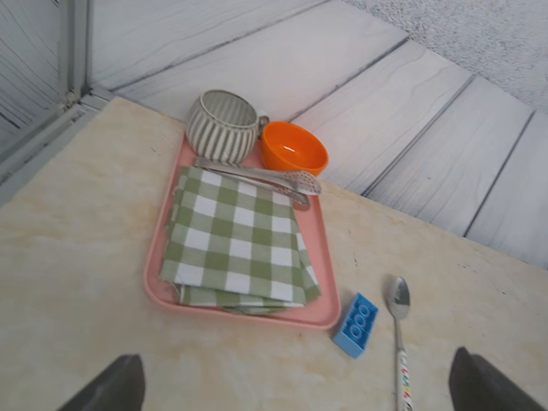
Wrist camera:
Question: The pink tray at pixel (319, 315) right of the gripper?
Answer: Yep

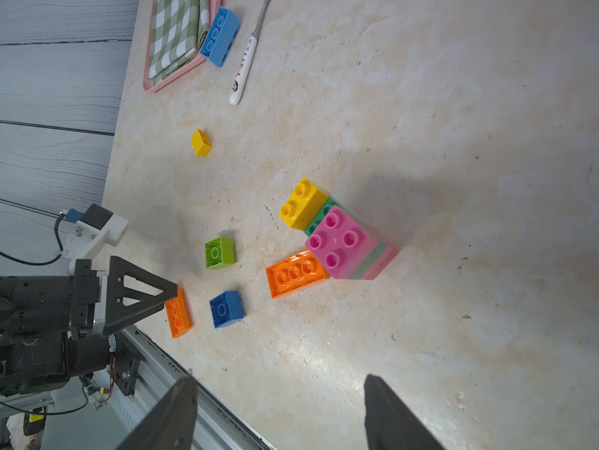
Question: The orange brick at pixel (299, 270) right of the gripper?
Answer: Yep

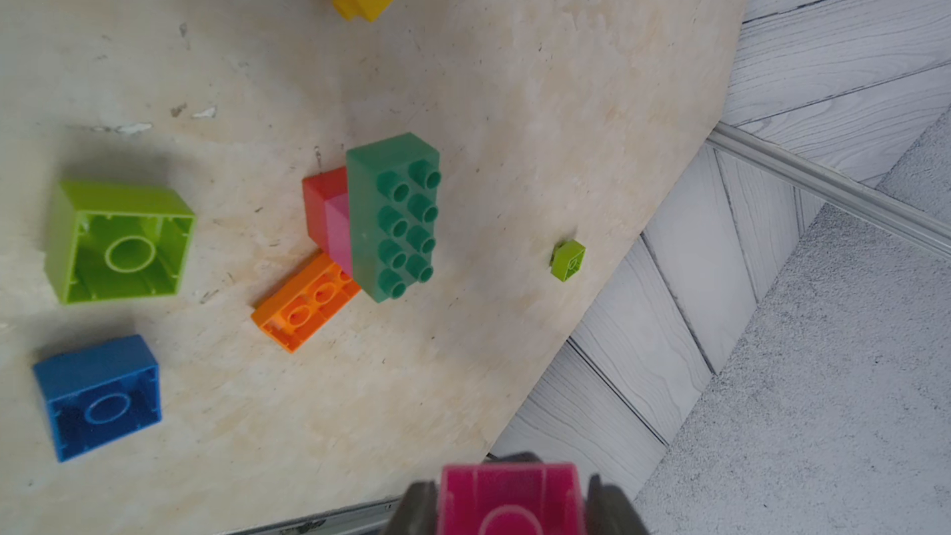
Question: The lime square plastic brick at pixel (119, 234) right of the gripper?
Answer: Nope

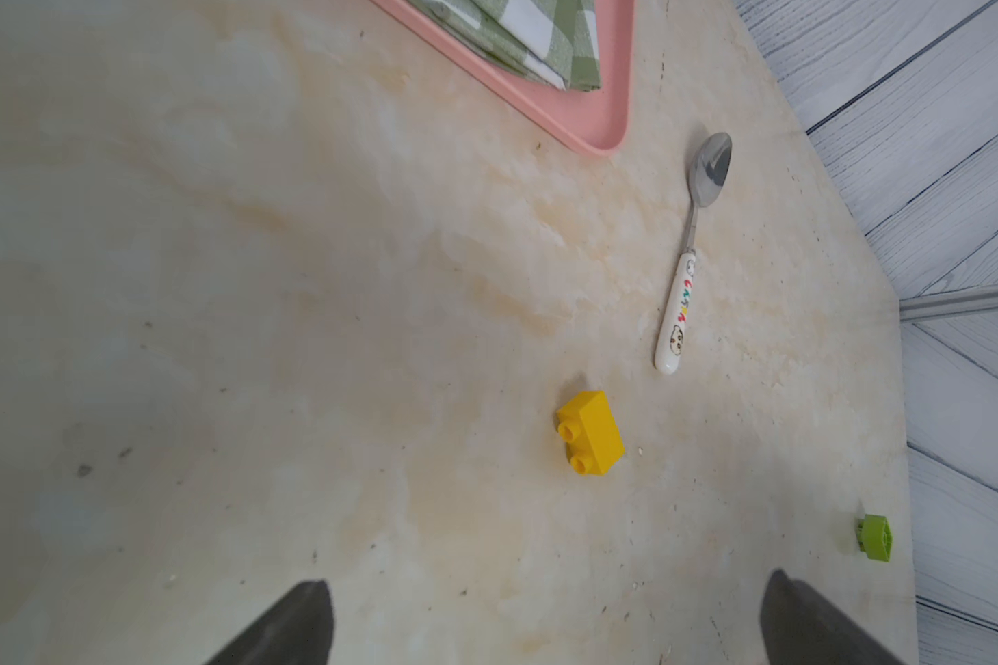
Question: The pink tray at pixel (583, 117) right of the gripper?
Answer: Yep

